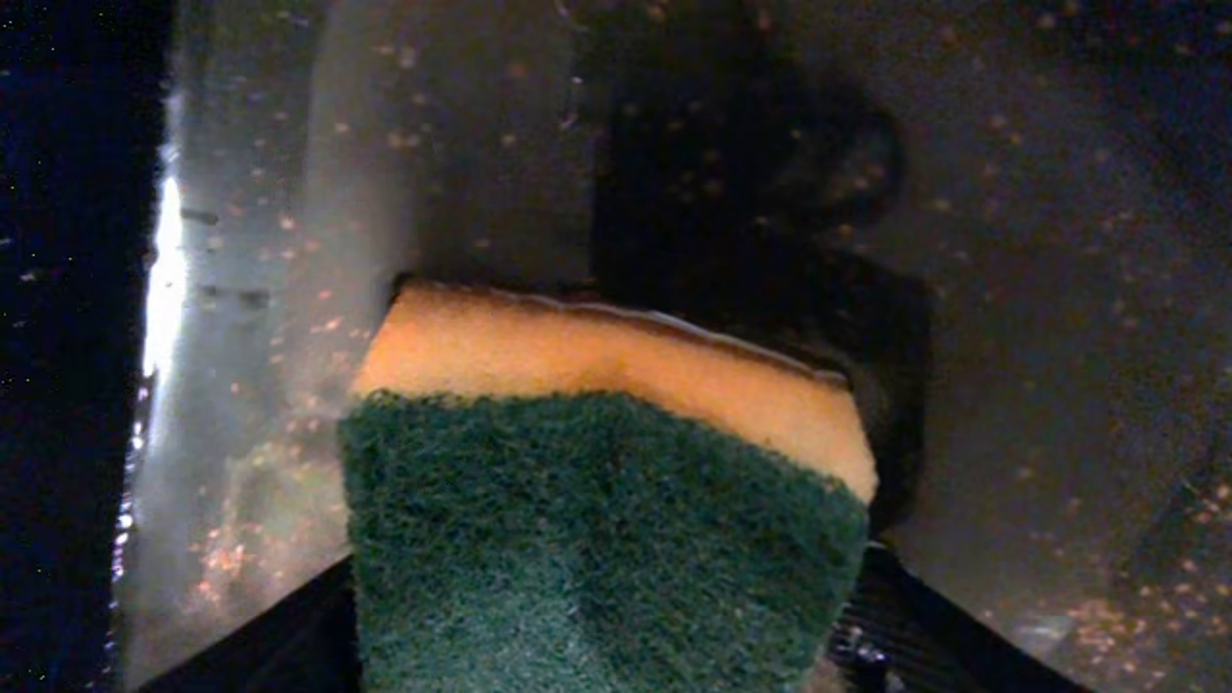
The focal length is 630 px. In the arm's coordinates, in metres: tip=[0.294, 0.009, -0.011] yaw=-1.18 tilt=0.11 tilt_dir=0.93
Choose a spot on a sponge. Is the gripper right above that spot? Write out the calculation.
Sponge: pixel (599, 520)
Going straight down, the gripper lands at: (614, 568)
Gap right in the image ~ -0.001 m
Gap up in the image ~ 0.023 m
Image right, in the arm's axes = (cos(yaw), sin(yaw)) = (cos(-1.18), sin(-1.18)) = (0.381, -0.925)
Image up, in the arm's axes = (-sin(yaw), cos(yaw)) = (0.925, 0.381)
Move = gap right * image right + gap up * image up = -0.001 * (0.381, -0.925) + 0.023 * (0.925, 0.381) = (0.021, 0.010) m
Goal = tip + move = (0.294, 0.009) + (0.021, 0.010) = (0.315, 0.019) m
Distance to move = sqrt(0.021**2 + 0.010**2) = 0.023 m
Lined up (within 0.02 m)? 0.023 >= 0.02, so no
